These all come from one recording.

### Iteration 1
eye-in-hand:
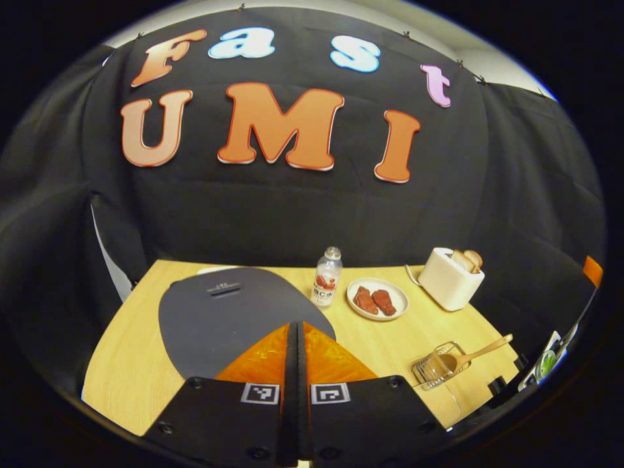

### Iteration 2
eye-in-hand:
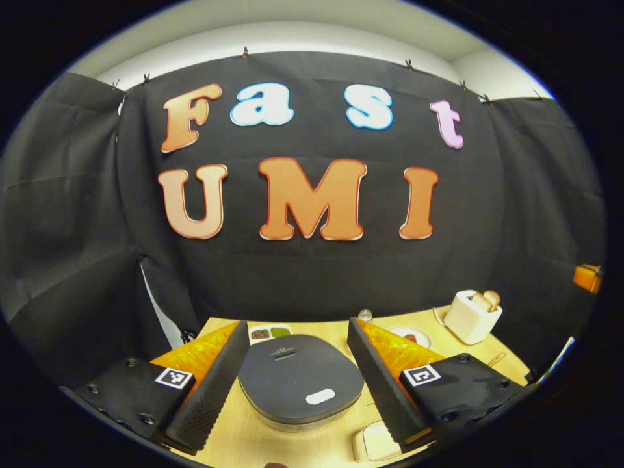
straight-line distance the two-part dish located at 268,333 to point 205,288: 37.2 cm
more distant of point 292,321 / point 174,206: point 292,321
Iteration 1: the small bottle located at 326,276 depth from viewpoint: 48.7 cm
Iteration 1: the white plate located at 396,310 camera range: 54.5 cm
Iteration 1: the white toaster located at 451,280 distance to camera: 55.0 cm
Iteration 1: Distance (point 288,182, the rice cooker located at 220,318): 50.6 cm
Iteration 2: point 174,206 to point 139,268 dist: 40.4 cm
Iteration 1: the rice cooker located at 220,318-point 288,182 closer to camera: the rice cooker located at 220,318
